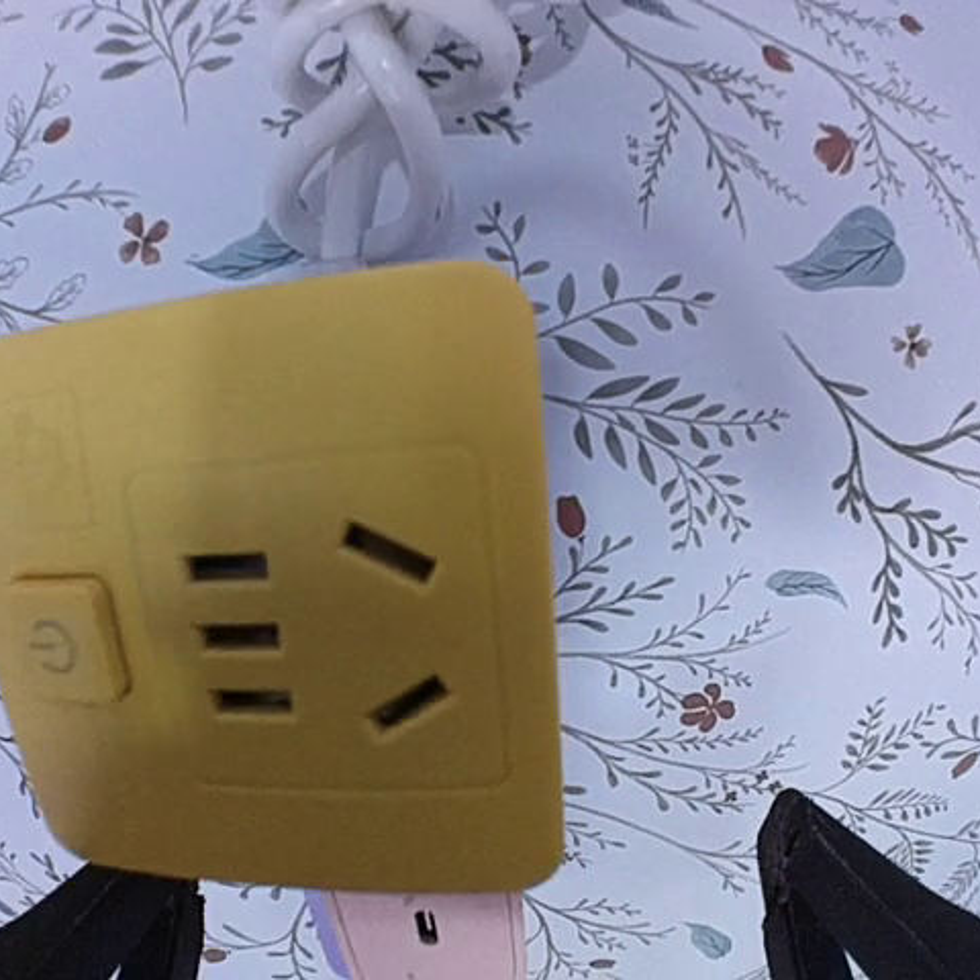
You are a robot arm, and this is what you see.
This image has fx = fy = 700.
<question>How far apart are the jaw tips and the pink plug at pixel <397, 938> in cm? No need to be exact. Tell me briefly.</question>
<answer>Approximately 2 cm.</answer>
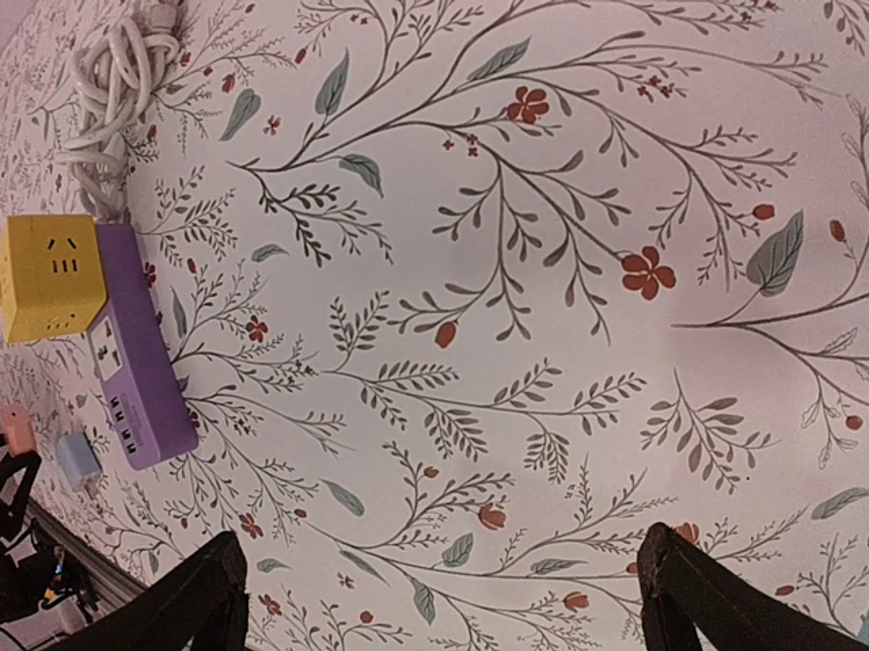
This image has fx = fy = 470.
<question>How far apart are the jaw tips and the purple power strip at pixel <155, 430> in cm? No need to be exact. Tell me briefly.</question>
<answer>Approximately 21 cm.</answer>
